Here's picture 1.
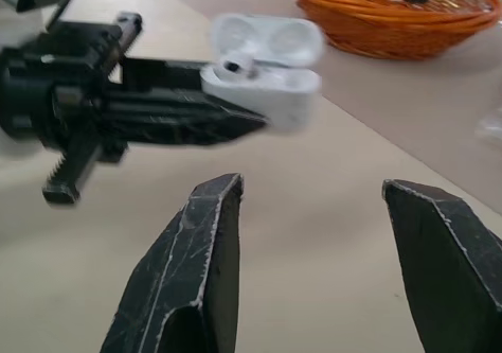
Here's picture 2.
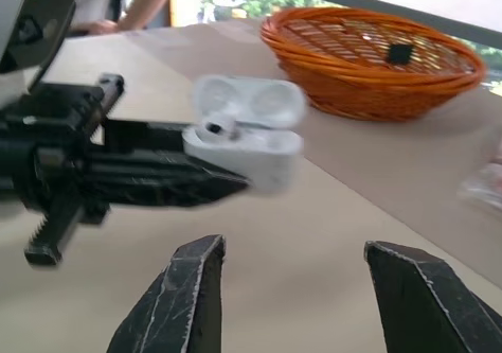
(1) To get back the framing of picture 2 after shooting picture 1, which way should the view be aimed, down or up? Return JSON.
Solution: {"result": "up"}
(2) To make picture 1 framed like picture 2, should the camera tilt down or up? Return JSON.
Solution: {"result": "up"}
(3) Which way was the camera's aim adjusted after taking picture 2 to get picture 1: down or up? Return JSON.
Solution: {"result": "down"}
